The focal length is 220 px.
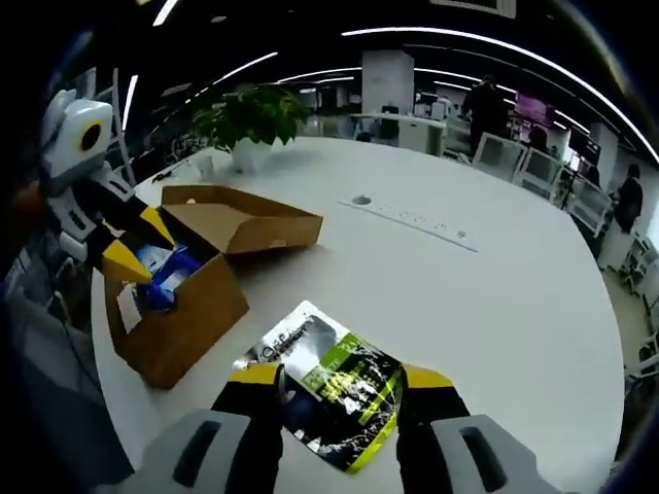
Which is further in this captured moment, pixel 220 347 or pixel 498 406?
pixel 220 347

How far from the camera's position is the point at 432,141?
2.54m

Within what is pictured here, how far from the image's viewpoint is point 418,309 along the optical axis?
0.795ft

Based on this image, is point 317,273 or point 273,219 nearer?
point 273,219

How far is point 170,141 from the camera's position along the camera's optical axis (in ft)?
11.37

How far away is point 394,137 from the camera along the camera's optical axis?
4002mm

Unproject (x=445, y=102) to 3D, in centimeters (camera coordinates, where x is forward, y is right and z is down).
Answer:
(375.4, 259.4, -397.4)

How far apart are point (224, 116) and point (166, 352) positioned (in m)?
0.62

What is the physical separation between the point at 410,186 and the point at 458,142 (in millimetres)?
2596

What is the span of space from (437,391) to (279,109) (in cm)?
70.7

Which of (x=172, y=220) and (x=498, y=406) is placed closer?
(x=498, y=406)

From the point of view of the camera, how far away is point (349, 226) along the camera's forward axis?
1.213 feet

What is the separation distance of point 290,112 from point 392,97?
5.13 m

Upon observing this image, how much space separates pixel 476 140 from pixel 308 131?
4074mm

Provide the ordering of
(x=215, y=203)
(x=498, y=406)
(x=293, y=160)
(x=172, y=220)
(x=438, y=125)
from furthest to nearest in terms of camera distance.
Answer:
(x=438, y=125)
(x=293, y=160)
(x=215, y=203)
(x=172, y=220)
(x=498, y=406)

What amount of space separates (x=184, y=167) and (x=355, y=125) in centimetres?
402.9

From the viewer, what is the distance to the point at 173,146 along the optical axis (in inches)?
140.32

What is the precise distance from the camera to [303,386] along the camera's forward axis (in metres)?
0.18

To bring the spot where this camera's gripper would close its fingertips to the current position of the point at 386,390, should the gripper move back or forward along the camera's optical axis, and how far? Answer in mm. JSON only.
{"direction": "forward", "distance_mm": 46}

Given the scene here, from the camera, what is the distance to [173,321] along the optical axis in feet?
0.51

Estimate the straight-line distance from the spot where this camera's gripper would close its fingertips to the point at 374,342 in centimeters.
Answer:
9.4

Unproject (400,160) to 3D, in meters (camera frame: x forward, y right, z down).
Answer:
(0.693, 0.217, -0.373)

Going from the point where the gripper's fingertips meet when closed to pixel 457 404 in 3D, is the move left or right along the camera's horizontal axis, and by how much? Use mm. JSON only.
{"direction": "right", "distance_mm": 30}

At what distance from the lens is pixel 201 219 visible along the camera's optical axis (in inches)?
10.89

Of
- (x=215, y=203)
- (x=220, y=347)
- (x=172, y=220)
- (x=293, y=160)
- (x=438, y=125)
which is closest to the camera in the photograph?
(x=220, y=347)

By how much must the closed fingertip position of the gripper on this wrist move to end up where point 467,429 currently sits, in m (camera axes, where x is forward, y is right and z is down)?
(-0.086, 0.026, -0.007)

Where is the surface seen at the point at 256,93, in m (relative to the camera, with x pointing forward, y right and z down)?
(0.463, -0.245, -0.511)
